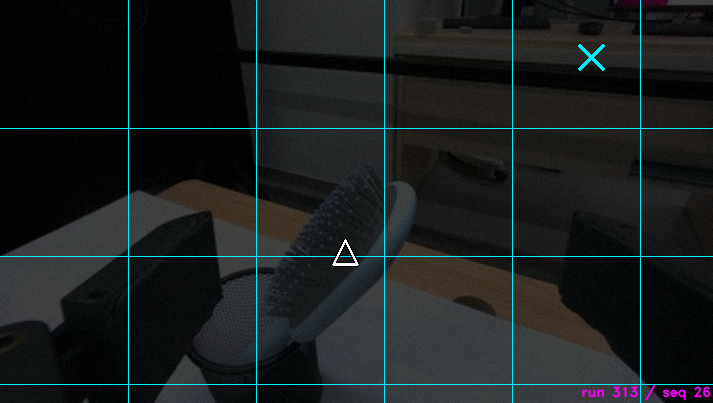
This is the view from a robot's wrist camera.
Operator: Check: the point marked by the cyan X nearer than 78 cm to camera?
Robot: no
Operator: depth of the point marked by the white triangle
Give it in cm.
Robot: The depth is 17.6 cm.
